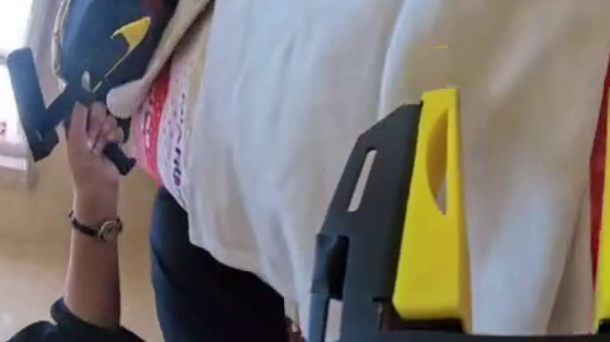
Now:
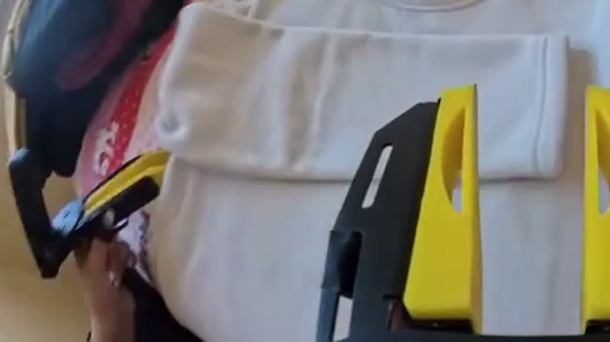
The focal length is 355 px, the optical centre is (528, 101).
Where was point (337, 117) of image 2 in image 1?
[304, 41]
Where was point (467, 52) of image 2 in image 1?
out of view
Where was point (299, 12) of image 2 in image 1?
out of view
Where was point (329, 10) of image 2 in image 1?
out of view
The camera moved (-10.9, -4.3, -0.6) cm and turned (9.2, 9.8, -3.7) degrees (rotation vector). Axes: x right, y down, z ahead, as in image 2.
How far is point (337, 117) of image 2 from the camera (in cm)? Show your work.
In image 1: (304, 41)
Lens distortion: too large to triangulate
Estimated depth ≈ 28.7 cm
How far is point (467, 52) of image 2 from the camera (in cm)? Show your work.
In image 1: out of view, so can't triangulate
Estimated depth ≈ 29.8 cm
